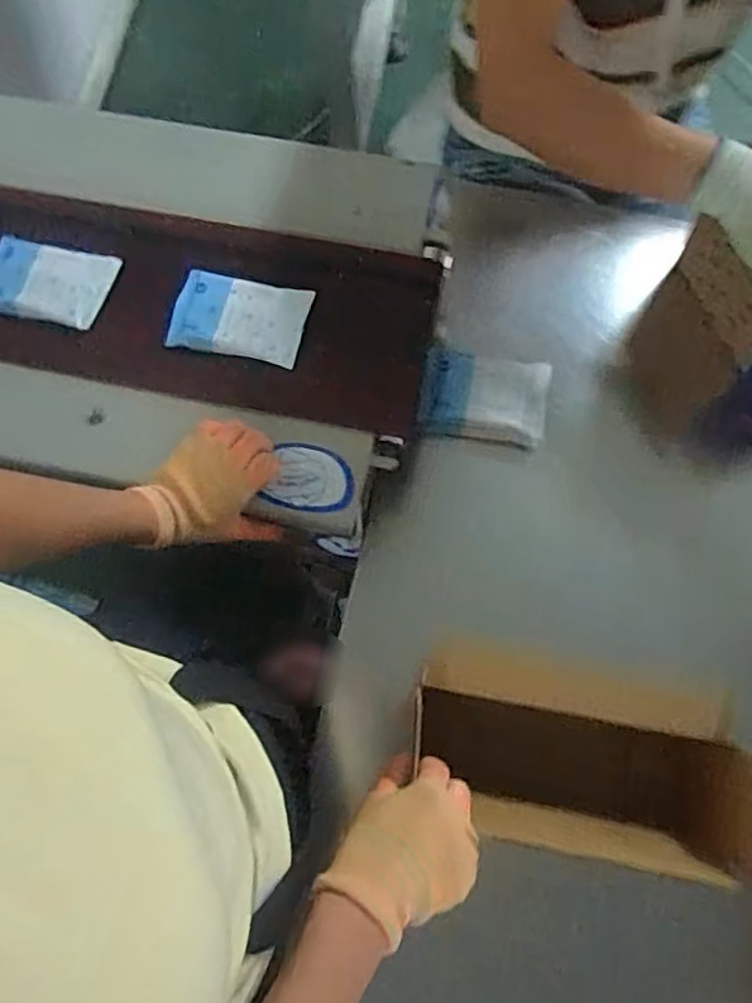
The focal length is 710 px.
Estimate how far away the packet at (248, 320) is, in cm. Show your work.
Endpoints: (172, 307), (304, 331)
Actual size ≈ 13.4 cm
Size in the image = sqrt((304 - 172)^2 + (331 - 307)^2) = 134 px
Depth = focal length * actual size / size in the image = 710 * 13.4 / 134 = 71.0 cm
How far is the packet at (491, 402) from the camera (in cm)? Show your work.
Endpoints: (420, 387), (546, 405)
Actual size ≈ 13.7 cm
Size in the image = sqrt((546 - 420)^2 + (405 - 387)^2) = 127 px
Depth = focal length * actual size / size in the image = 710 * 13.7 / 127 = 76.6 cm
